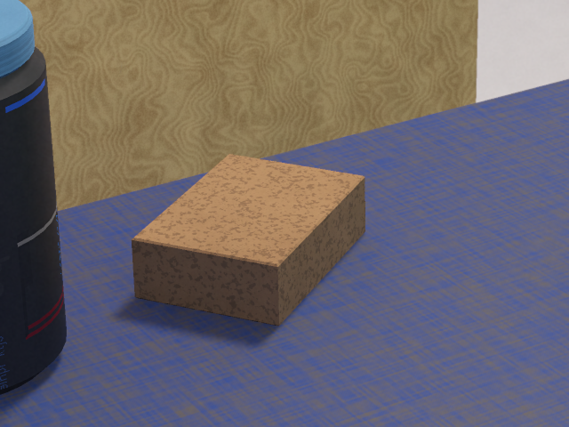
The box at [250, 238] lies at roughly 0.82 m from the camera.
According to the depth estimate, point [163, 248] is 0.82 m from the camera.
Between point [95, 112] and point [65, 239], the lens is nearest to point [65, 239].
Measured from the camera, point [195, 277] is 0.82 m away.
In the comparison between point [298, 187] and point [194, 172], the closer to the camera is point [298, 187].
